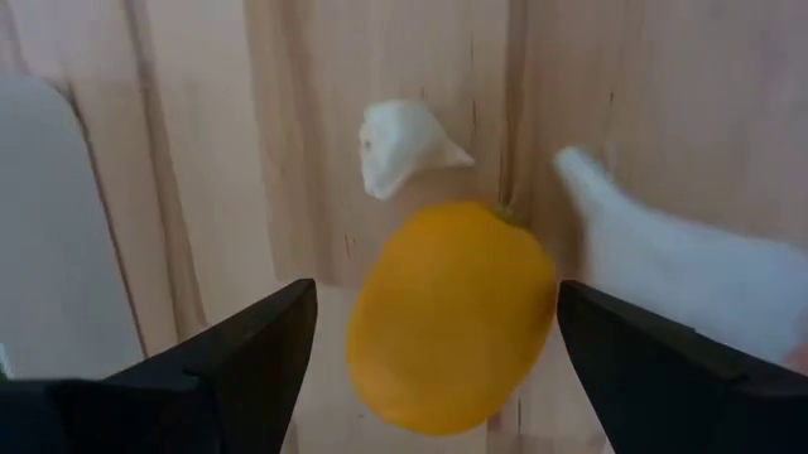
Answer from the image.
Which way, and how far, should the hand shift sideways to be centered on the garlic bulb near (408, 145)? I need it in inches.
Left 0.4 inches.

What vertical correction in the tool frame aligns the tool tip with the yellow fruit? I need it in inches.
Down 0.1 inches.

How far forward of the tool tip is the garlic bulb near (408, 145), along the tool axis? I need it in inches.
1.1 inches.

Looking at the wrist camera feed, what's the up/down separation between the garlic bulb near (408, 145) and the gripper's pointing line? I need it in inches.
Up 1.5 inches.

